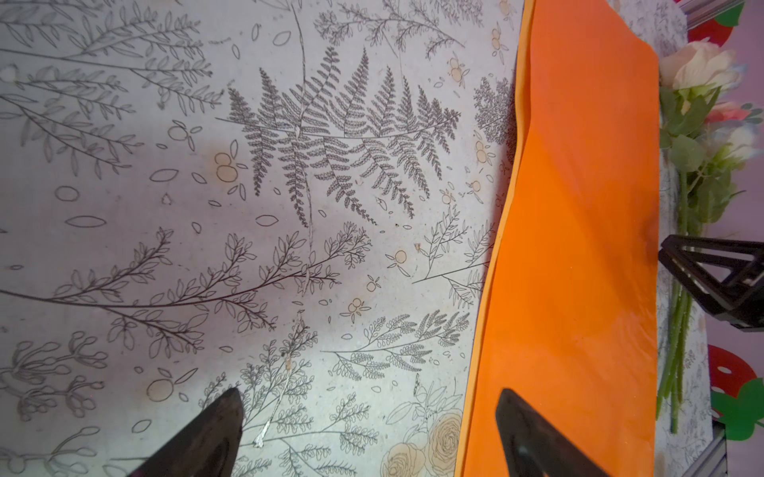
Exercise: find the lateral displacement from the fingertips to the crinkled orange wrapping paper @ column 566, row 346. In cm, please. 18.5 centimeters to the right
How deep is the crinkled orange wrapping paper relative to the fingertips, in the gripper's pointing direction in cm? 12.1 centimeters
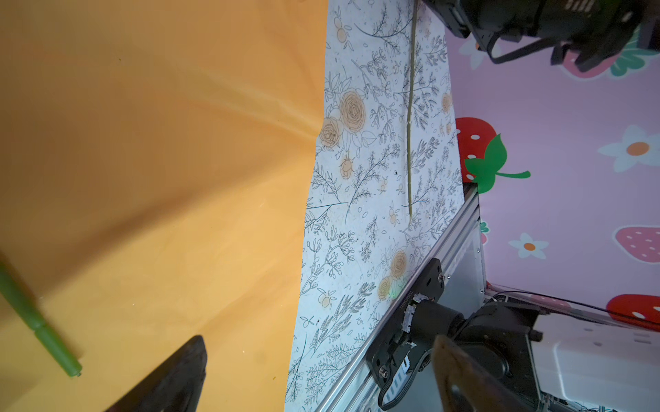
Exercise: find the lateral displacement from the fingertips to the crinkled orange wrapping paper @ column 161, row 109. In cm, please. 9.4 centimeters to the left
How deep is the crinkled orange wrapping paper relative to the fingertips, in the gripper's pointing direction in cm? 9.0 centimeters
